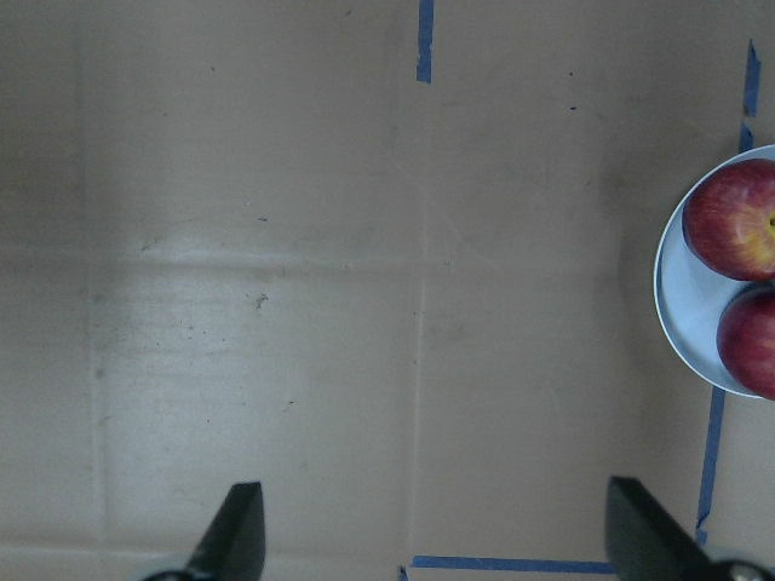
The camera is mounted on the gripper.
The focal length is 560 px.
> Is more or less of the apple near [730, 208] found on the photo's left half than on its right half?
less
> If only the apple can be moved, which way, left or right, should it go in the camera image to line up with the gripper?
left
